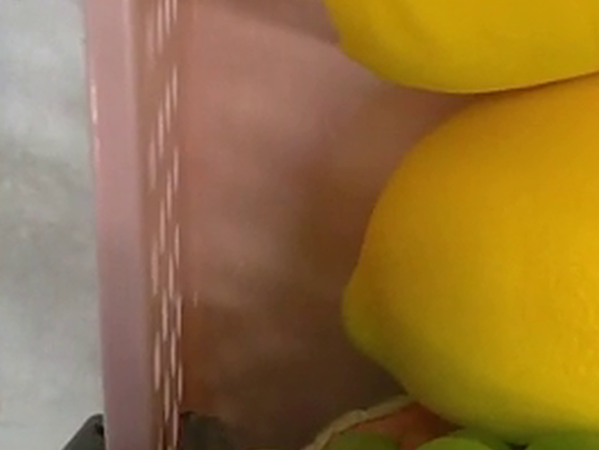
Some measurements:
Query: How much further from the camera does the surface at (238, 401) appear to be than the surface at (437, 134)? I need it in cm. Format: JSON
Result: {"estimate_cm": 4.3}
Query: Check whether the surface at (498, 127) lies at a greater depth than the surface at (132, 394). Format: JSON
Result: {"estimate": true}
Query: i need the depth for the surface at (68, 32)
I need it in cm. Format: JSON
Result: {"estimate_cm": 17.7}
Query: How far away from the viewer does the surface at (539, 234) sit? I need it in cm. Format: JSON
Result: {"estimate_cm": 14.0}
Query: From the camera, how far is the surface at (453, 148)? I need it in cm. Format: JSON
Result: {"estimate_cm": 15.2}
